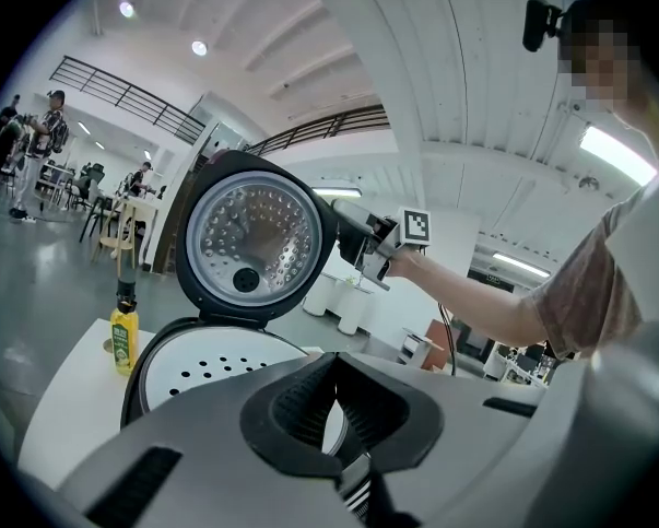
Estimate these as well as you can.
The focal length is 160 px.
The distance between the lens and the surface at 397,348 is 2.33 m.
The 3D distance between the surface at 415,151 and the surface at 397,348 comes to 2.71 m.
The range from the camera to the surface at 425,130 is 1.37 m.
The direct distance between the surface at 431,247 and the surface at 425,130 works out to 1.68 m.
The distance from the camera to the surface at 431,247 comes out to 2.40 m.
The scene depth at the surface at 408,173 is 2.18 m.
